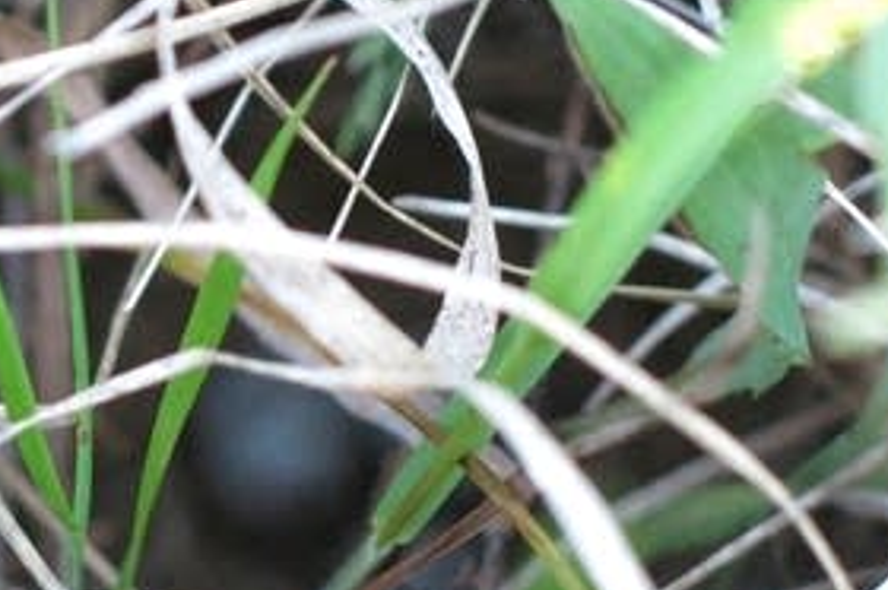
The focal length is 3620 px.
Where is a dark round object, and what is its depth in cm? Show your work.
Pixel: (280, 458)
Opposite edges: (195, 413), (363, 502)
Size in pixels = sqrt((363 - 195)^2 + (502 - 413)^2) = 190 px
Real size ≈ 2.0 cm
Distance = focal length * real size / size in pixels = 3620 * 2.0 / 190 = 38.1 cm
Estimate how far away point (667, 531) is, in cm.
34.0
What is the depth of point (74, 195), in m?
0.367
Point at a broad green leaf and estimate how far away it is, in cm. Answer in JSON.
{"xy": [737, 182], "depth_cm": 27.8}
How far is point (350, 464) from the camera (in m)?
0.370
